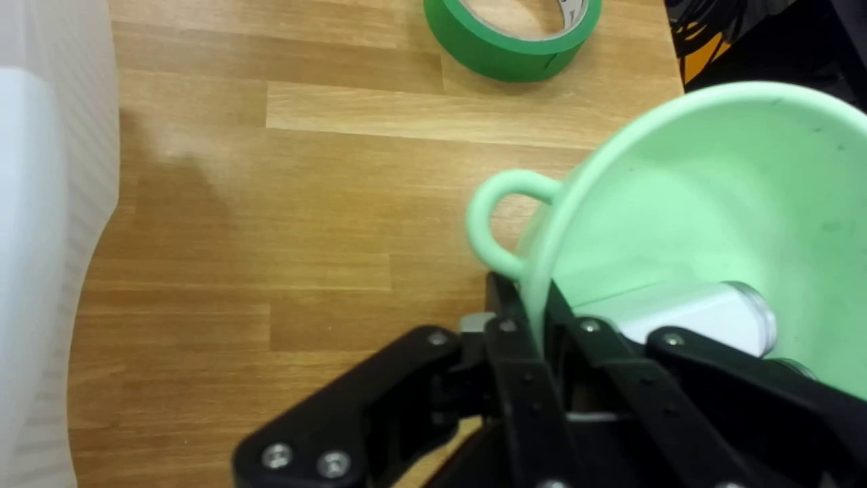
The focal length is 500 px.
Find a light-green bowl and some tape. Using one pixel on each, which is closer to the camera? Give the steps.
Light-green bowl: pixel (718, 195), depth: about 19.0 cm
Tape: pixel (504, 56), depth: about 26.3 cm
Compare the depths: 19.0 < 26.3
Closer to the camera: light-green bowl
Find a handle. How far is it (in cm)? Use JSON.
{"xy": [516, 181], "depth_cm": 16.2}
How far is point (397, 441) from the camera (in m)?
0.107
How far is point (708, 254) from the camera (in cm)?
19.7
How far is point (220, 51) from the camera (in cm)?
25.1
